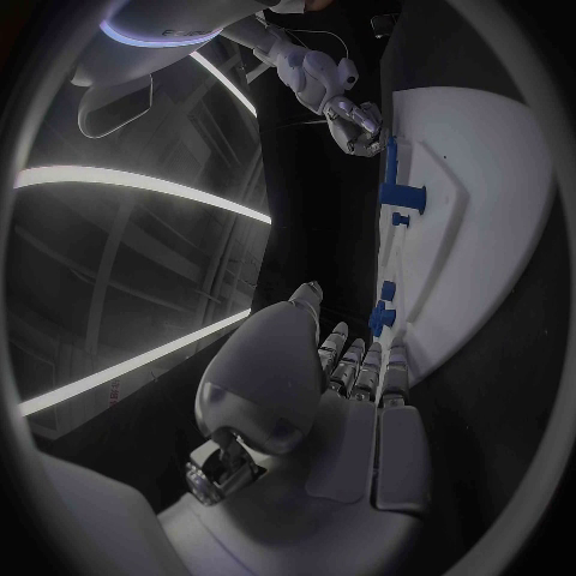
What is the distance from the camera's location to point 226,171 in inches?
93.37

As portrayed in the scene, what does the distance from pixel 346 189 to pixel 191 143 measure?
2207mm

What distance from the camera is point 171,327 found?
2.030m

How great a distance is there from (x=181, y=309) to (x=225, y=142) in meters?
2.321

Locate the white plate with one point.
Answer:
[480, 180]

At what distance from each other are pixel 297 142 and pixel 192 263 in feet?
6.527

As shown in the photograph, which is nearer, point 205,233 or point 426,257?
point 426,257

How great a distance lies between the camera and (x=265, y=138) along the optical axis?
1.325m

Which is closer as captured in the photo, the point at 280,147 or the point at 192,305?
the point at 280,147

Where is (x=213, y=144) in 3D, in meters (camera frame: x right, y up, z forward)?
(-1.228, 1.852, 2.021)

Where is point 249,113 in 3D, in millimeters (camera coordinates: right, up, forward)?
(-789, 2728, 2368)

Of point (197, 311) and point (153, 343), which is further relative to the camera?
point (197, 311)

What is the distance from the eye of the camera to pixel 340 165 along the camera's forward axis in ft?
3.778

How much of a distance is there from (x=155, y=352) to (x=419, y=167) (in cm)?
176.1

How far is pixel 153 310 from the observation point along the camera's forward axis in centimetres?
174.3

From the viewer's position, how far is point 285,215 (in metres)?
1.773

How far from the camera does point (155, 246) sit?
164.6 centimetres

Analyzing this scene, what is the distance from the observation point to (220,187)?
2.364 metres
